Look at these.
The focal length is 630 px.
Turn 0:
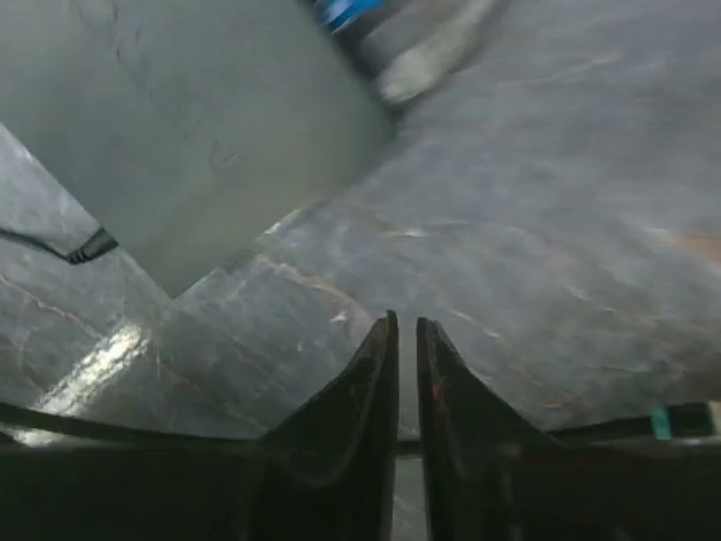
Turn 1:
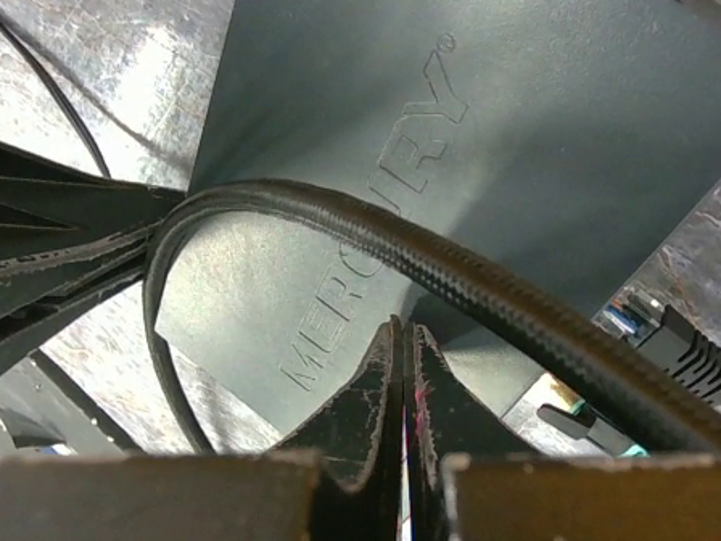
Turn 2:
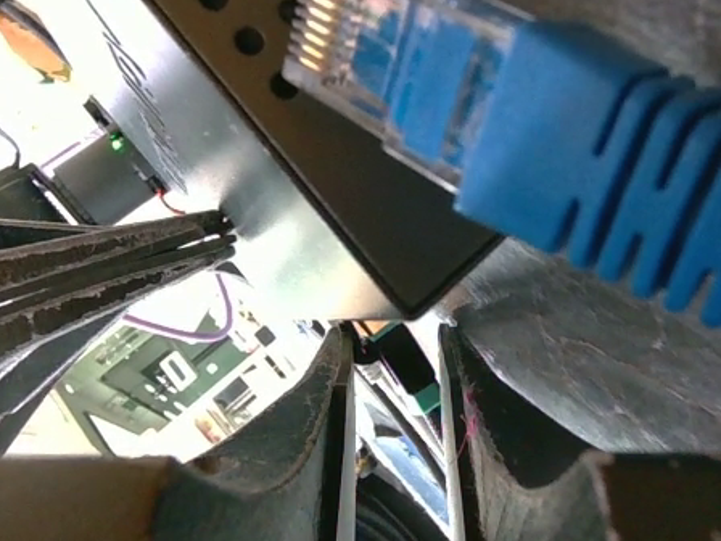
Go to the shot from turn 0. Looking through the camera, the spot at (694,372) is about 25.1 cm away.
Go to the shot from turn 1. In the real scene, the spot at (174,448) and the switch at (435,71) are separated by 23.6 cm, point to point.
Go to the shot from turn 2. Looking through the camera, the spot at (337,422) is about 9.0 cm away.
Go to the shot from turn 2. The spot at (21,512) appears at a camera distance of 3.4 cm.
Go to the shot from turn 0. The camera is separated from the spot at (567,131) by 21.4 cm.
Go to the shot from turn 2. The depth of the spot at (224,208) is 12.2 cm.
